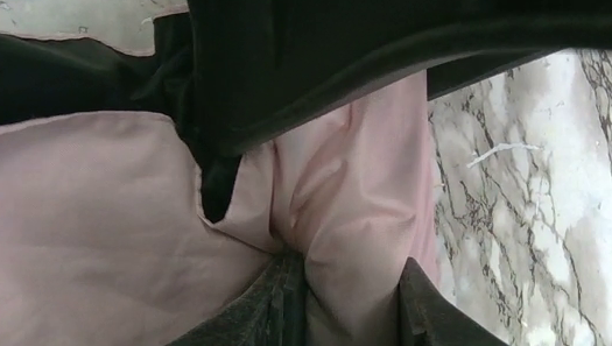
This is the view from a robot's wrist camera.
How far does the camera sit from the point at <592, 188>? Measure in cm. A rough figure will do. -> About 23cm from the camera.
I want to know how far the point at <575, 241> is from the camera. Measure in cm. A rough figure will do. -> Roughly 22cm from the viewpoint.
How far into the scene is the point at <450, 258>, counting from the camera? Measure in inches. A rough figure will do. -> Maybe 8in.
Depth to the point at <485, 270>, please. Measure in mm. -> I'd estimate 204mm.
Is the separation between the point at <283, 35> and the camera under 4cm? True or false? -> false
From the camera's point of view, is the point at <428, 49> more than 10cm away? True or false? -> false
